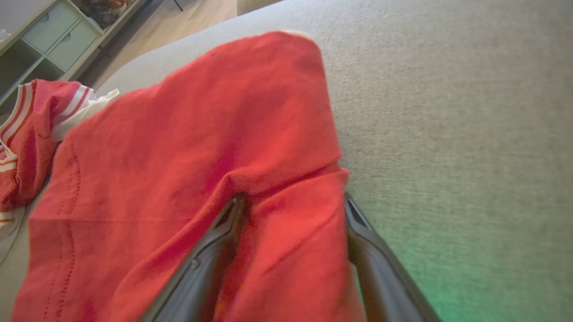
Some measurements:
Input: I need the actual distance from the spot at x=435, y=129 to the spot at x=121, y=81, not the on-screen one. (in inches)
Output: Approximately 17.4 in.
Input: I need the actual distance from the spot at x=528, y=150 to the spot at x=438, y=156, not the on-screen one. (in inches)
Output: Approximately 1.3 in.
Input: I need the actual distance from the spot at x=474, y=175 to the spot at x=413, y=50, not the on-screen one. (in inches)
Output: Approximately 3.5 in.
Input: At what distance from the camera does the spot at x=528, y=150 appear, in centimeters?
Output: Approximately 8.9 cm.
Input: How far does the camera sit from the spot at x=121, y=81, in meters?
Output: Approximately 0.352 m.
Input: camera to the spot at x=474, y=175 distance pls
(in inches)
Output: Approximately 3.7 in.
